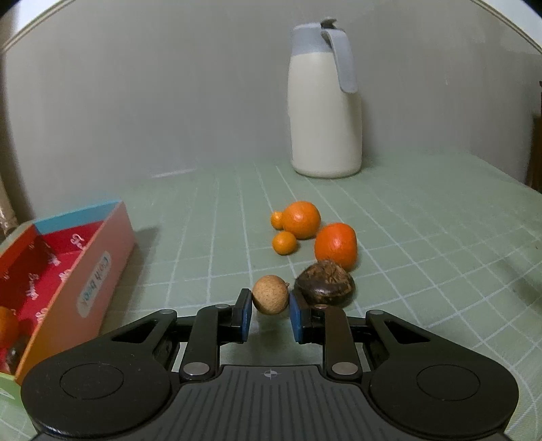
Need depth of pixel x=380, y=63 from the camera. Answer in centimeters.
approximately 42.4 centimetres
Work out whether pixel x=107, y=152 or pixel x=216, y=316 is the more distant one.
pixel x=107, y=152
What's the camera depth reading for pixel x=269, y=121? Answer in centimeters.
approximately 47.5 centimetres
